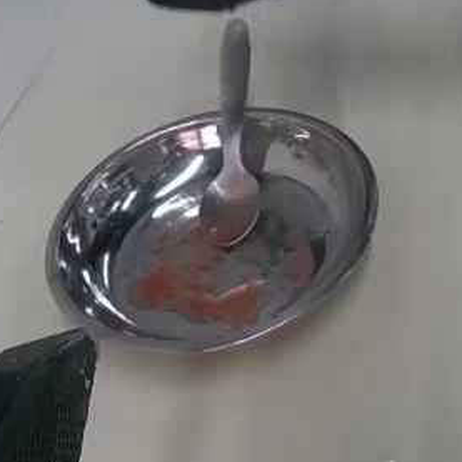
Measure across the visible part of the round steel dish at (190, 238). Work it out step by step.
Actual span ≈ 13.9 cm
Opposite edges: (54, 293), (370, 167)
Span in pixels = √((370 - 54)² + (293 - 167)²) = 340 px
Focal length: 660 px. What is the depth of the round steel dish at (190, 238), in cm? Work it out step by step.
Depth = focal length × actual span / span in pixels = 660 × 13.9 / 340 = 27.0 cm
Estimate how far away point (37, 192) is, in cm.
34.4
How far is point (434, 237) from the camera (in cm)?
27.0
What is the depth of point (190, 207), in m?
0.309
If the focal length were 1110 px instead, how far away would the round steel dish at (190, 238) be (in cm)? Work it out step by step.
Depth = focal length × actual span / span in pixels = 1110 × 13.9 / 340 = 45.4 cm
